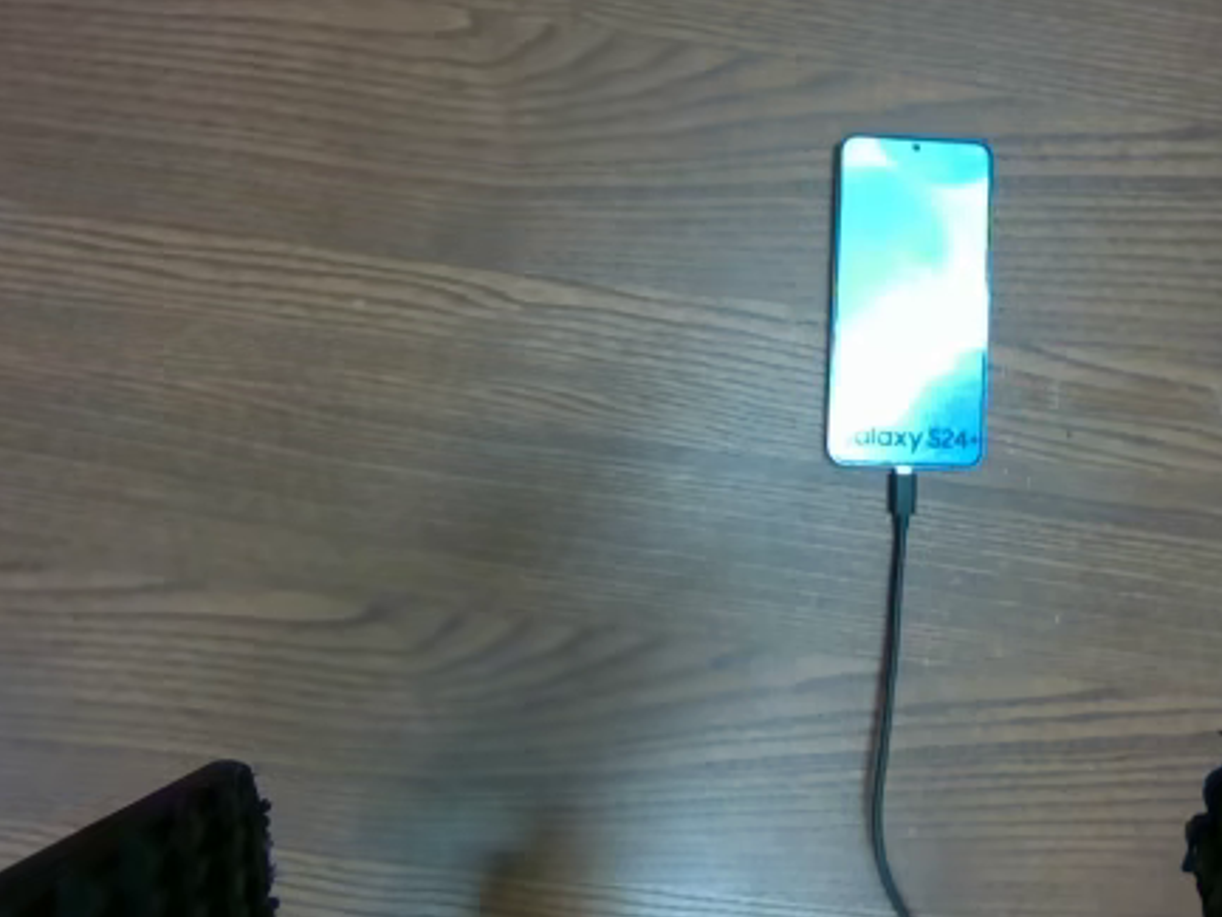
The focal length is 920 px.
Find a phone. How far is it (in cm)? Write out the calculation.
Position in the image: (915, 181)
Endpoints: (904, 467), (917, 140)
Size in pixels = sqrt((917 - 904)^2 + (467 - 140)^2) = 327 px
Physical size ≈ 15.7 cm
Distance from the camera = focal length * physical size / size in pixels = 920 * 15.7 / 327 = 44.2 cm
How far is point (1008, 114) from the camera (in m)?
0.449
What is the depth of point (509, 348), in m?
0.433
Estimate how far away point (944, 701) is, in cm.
44.8
